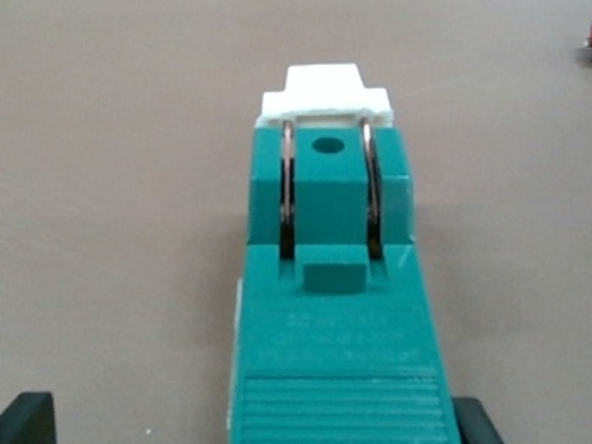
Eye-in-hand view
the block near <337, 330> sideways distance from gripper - Right: 2.1 cm.
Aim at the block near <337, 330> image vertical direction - Up.
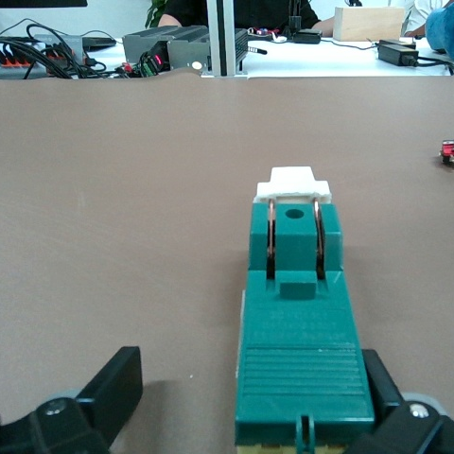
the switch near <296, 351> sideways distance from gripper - Right: 1.9 cm.
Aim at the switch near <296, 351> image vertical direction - Up.
